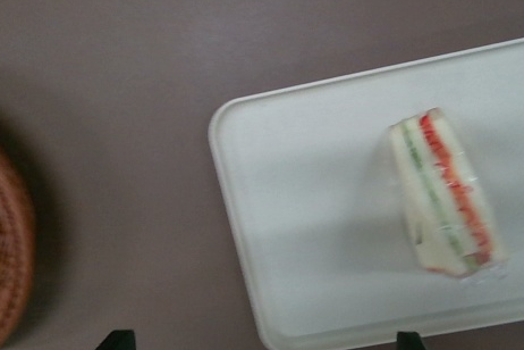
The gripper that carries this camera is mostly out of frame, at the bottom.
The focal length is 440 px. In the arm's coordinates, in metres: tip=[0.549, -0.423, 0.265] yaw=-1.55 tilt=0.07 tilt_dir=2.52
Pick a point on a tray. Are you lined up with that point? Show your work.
Tray: at (312, 200)
Spot straight below the gripper: (299, 188)
Error right in the image ≈ 0.012 m
Error up in the image ≈ -0.012 m
Image right, in the arm's axes = (cos(yaw), sin(yaw)) = (cos(-1.55), sin(-1.55)) = (0.021, -1.000)
Image up, in the arm's axes = (-sin(yaw), cos(yaw)) = (1.000, 0.021)
Move = error right * image right + error up * image up = 0.012 * (0.021, -1.000) + (-0.012) * (1.000, 0.021) = (-0.012, -0.012) m
Target = tip + move = (0.549, -0.423) + (-0.012, -0.012) = (0.537, -0.435) m
Length of the move = sqrt((-0.012)^2 + (-0.012)^2) = 0.017 m
Lined up (within 0.02 m)? 0.017 < 0.02, so yes
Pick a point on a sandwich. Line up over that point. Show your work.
Sandwich: at (446, 196)
Spot straight below the gripper: (299, 188)
Error right in the image ≈ 0.118 m
Error up in the image ≈ 0.008 m
Image right, in the arm's axes = (cos(yaw), sin(yaw)) = (cos(-1.55), sin(-1.55)) = (0.021, -1.000)
Image up, in the arm's axes = (-sin(yaw), cos(yaw)) = (1.000, 0.021)
Move = error right * image right + error up * image up = 0.118 * (0.021, -1.000) + 0.008 * (1.000, 0.021) = (0.010, -0.118) m
Target = tip + move = (0.549, -0.423) + (0.010, -0.118) = (0.559, -0.541) m
Length of the move = sqrt(0.010^2 + (-0.118)^2) = 0.118 m
Lined up before moving (within 0.02 m)? 0.118 >= 0.02, so no
